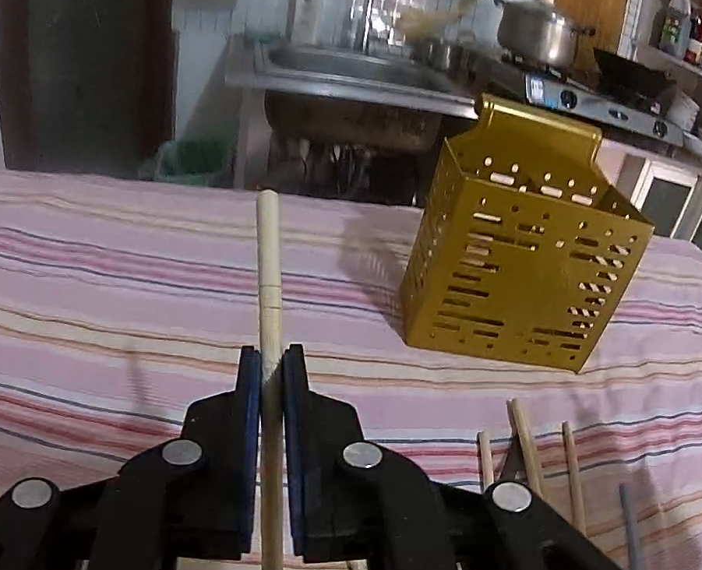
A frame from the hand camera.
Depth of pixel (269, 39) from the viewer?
1.287 m
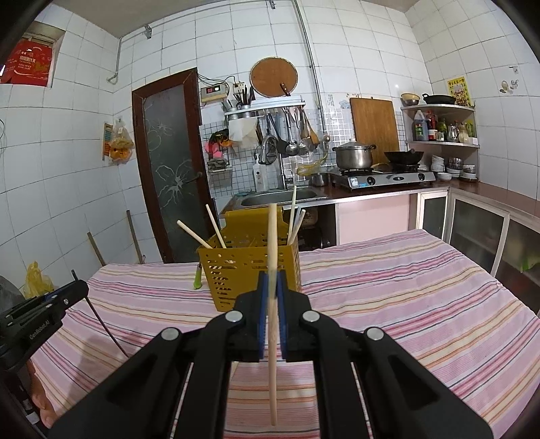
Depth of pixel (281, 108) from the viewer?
1.388 m
